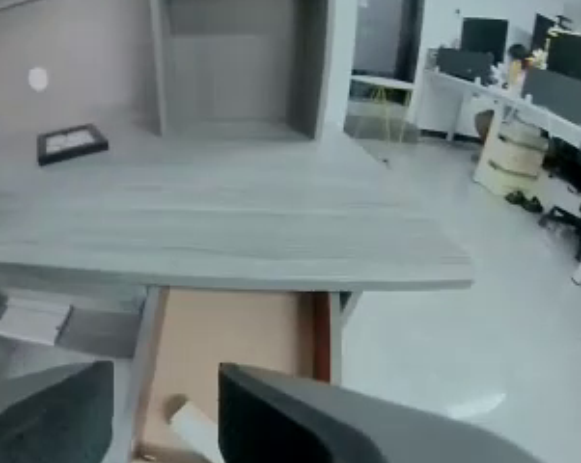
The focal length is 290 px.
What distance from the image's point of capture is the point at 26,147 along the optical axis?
0.36 meters

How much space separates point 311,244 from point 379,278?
0.06m

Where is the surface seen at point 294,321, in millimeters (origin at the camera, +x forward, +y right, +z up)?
(351, 8, -105)

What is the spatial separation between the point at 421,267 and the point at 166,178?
276 mm

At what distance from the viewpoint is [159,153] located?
15.06 inches

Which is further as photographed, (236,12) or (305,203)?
(236,12)

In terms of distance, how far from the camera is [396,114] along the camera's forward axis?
338.1 cm

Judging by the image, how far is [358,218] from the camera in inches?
11.91

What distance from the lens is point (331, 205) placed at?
31.8cm

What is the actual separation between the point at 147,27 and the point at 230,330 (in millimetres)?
542

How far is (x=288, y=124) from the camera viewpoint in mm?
569

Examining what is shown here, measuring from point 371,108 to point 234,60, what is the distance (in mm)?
3077

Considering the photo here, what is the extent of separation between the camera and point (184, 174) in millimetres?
332

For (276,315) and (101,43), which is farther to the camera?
(101,43)

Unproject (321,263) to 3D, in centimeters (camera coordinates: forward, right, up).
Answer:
(23.6, 2.4, -2.4)

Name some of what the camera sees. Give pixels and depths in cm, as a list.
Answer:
- drawer [244,344]: 32.2 cm

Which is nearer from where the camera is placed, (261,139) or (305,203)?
(305,203)

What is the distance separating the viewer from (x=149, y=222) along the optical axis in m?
0.24
